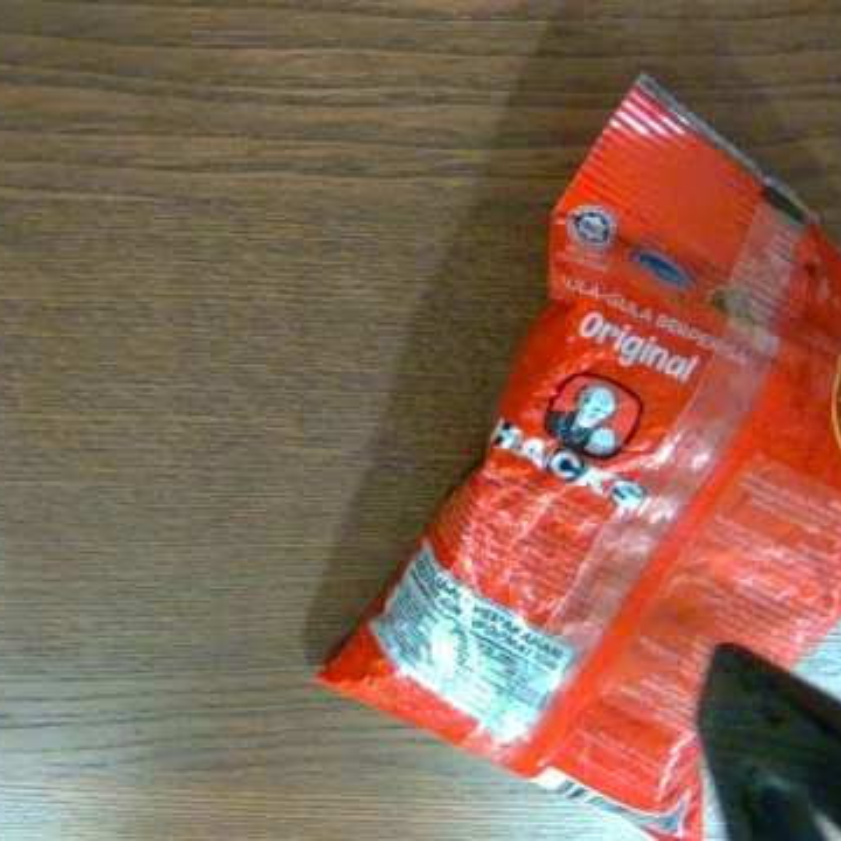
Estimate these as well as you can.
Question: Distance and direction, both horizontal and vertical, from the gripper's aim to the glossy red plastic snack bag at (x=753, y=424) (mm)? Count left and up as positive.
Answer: (-84, 4)

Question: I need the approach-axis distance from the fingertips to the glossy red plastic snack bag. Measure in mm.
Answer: 67

